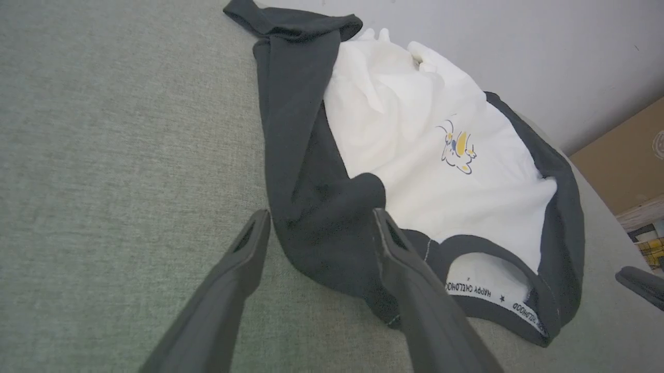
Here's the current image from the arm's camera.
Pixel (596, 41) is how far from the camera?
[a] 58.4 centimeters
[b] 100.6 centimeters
[a]

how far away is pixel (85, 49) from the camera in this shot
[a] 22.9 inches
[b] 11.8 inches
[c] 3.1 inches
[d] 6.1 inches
[d]

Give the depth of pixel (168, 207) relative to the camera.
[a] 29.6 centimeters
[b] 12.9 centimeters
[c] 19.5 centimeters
[b]

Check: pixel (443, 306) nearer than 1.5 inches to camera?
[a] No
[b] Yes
[a]

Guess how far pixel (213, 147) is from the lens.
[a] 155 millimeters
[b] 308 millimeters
[a]

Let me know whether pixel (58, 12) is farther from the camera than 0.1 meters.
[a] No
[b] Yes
[b]

